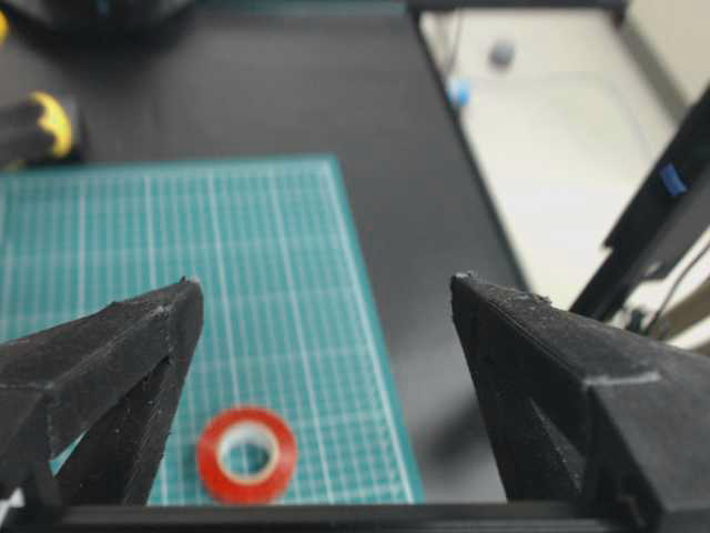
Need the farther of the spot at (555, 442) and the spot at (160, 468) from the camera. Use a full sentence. Depth comparison of the spot at (555, 442) and the spot at (160, 468): the farther is the spot at (160, 468).
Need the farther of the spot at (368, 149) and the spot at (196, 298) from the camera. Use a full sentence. Depth comparison of the spot at (368, 149) and the spot at (196, 298): the farther is the spot at (368, 149).
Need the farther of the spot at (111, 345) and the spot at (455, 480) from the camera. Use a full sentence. Depth comparison of the spot at (111, 345) and the spot at (455, 480): the farther is the spot at (455, 480).
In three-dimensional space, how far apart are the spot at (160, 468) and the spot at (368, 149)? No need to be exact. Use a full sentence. The spot at (368, 149) lies at a distance from the spot at (160, 468) of about 327 mm.
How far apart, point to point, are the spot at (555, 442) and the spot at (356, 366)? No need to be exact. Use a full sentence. The distance separating the spot at (555, 442) and the spot at (356, 366) is roughly 369 mm.
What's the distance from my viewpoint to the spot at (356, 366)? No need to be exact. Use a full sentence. The depth of the spot at (356, 366) is 494 mm.
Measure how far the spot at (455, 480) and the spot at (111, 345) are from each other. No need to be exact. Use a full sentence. The distance from the spot at (455, 480) to the spot at (111, 345) is 385 mm.
